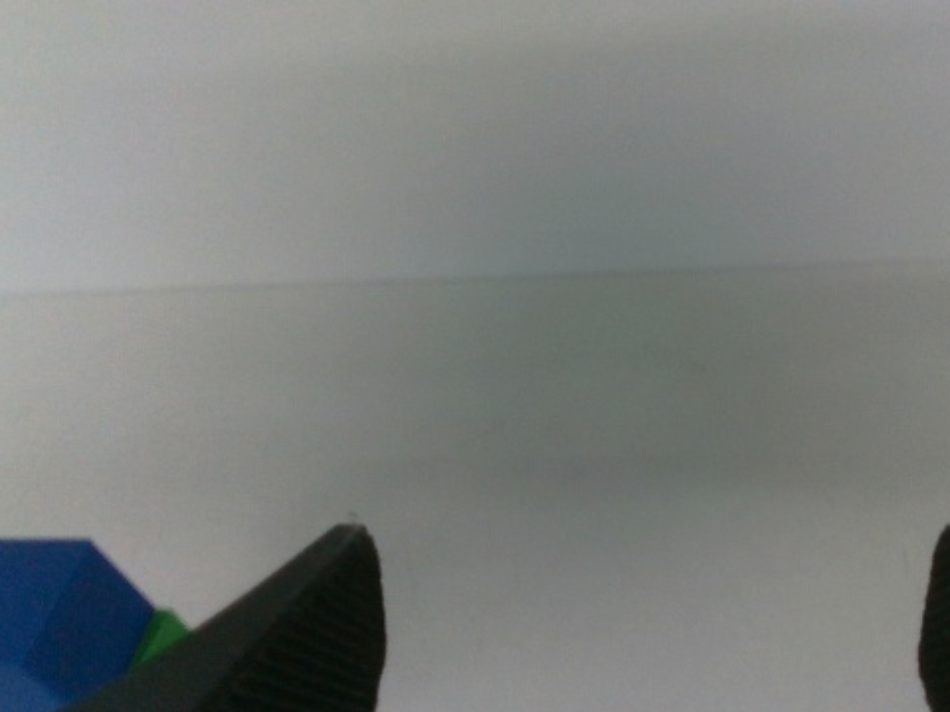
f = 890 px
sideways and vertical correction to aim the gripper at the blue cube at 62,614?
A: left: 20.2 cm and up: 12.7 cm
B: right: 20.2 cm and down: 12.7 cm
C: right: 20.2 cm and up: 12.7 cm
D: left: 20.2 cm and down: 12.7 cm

D

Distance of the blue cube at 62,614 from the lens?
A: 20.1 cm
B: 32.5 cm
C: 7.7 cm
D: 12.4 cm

B

